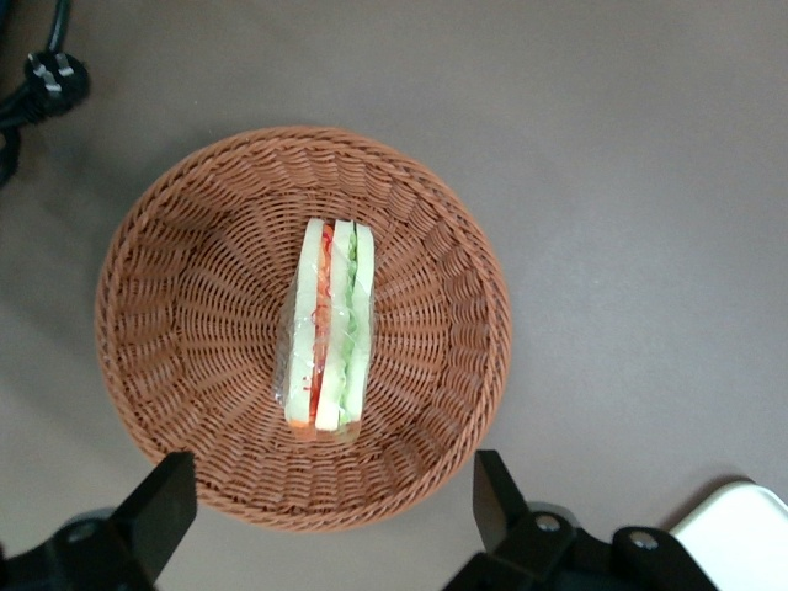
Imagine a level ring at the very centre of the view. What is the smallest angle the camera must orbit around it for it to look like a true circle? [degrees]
8°.
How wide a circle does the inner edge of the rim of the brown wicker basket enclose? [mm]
274 millimetres.
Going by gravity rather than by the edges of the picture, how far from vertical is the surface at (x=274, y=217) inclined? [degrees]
77°.
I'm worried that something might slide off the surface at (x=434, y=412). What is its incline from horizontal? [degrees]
59°.
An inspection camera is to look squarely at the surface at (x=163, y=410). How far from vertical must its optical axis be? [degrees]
55°.
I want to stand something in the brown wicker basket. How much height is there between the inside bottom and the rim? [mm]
51 millimetres.
